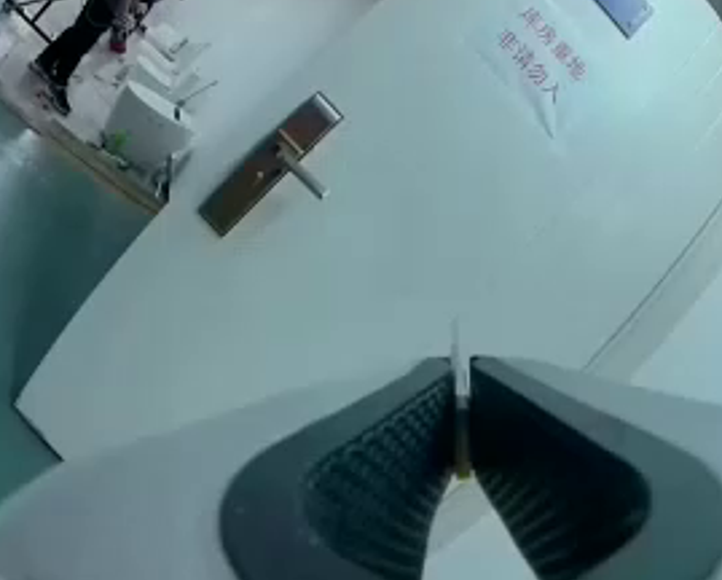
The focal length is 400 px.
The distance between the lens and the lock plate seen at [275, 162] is 0.753m.
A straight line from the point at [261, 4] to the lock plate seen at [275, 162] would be 3.791m long.
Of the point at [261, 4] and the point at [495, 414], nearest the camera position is the point at [495, 414].
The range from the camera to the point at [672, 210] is 0.751m.
